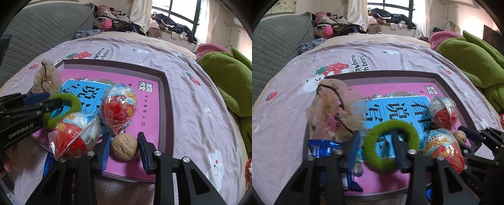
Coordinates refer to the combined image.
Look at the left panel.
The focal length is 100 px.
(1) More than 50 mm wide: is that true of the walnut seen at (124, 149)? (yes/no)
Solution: no
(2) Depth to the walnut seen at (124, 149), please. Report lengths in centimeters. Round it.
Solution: about 10 cm
